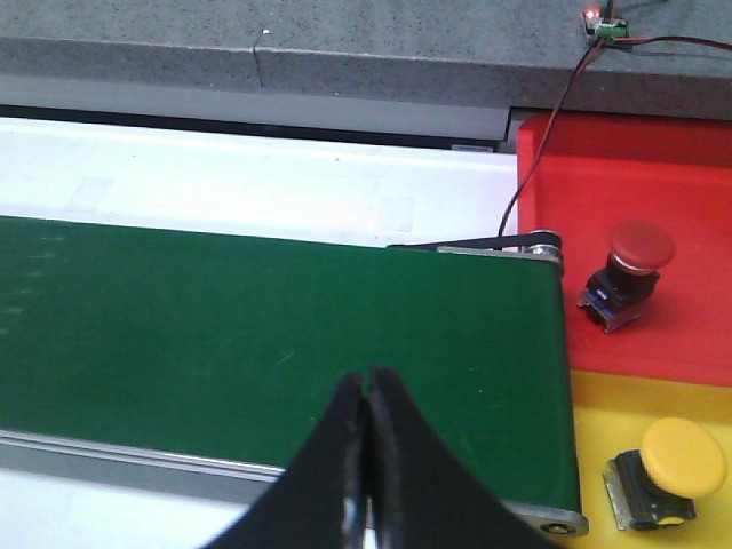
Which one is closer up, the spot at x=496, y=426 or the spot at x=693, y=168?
spot at x=496, y=426
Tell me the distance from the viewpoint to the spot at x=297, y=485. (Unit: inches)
2.9
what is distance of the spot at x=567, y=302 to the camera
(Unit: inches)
16.0
